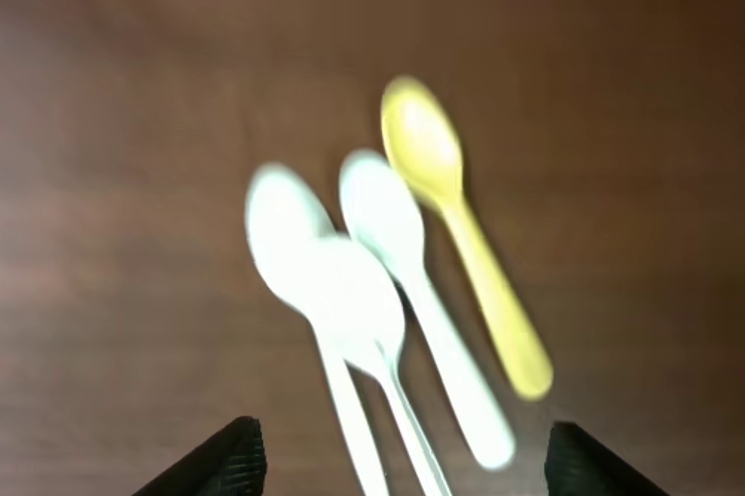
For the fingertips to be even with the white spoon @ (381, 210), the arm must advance 0.140 m.
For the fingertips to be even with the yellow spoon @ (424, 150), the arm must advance 0.156 m.
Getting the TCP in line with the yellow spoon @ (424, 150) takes 0.008 m right and 0.026 m up.
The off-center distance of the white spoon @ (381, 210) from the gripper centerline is 0.011 m left.
